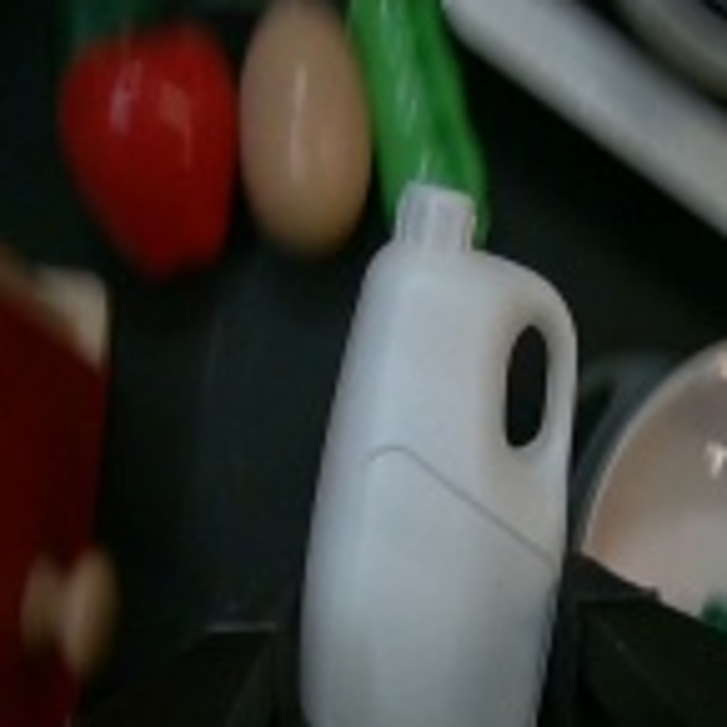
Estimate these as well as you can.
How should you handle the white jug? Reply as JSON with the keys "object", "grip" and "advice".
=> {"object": "white jug", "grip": "gentle but firm, around the body or by the handle", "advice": "keep it upright and avoid squeezing it hard"}
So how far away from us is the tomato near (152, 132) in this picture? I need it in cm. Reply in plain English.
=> It's about 22.2 centimetres away.
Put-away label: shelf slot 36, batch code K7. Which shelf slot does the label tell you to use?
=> The label says to use shelf slot 36.
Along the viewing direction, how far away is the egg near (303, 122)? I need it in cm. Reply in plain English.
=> Around 22.7 centimetres.
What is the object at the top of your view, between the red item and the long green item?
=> It looks like a brown egg.
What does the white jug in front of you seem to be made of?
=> The white jug seems to be made of plastic.
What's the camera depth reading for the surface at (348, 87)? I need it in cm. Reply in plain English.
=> 23.3 centimetres, roughly.
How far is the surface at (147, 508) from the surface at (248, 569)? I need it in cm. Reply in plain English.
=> Close to 3.4 centimetres.
